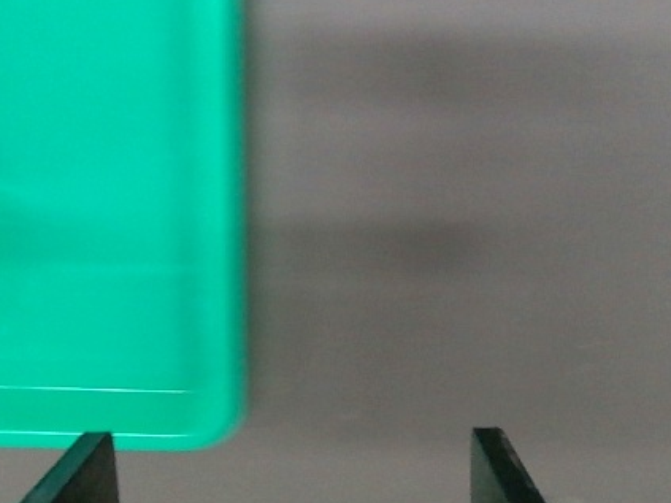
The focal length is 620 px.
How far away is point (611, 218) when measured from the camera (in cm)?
35.4

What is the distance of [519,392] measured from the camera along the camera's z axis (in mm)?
413

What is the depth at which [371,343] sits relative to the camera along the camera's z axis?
1.282 ft

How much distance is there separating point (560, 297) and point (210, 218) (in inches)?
8.57

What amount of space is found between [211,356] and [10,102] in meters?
0.17

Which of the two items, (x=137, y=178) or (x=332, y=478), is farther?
(x=332, y=478)

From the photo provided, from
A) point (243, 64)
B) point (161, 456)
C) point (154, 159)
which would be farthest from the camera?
point (161, 456)

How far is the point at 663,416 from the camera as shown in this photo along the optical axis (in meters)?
0.43

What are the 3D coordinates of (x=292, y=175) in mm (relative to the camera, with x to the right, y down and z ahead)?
(-23, -42, 336)

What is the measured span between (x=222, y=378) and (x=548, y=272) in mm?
205

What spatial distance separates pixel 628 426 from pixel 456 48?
29.5 centimetres

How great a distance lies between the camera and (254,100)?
0.32 meters

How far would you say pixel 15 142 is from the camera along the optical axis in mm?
322

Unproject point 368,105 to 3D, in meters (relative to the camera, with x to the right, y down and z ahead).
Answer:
(0.017, -0.076, 0.319)

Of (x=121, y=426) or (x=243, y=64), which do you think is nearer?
(x=243, y=64)

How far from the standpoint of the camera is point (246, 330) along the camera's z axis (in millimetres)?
383

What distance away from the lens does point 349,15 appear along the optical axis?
0.30 meters

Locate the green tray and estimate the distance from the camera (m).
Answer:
(61,40), 0.298 m
